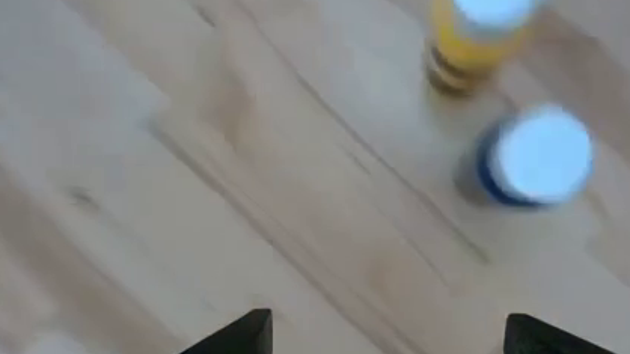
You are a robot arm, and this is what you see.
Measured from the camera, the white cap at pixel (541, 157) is 0.146 meters away.
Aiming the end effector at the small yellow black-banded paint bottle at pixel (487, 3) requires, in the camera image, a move up.
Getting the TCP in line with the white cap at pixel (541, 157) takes 0.048 meters to the right and 0.030 meters up.
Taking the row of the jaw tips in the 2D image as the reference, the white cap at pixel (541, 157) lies above it.
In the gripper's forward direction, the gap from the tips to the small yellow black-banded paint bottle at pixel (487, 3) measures 0.064 meters.
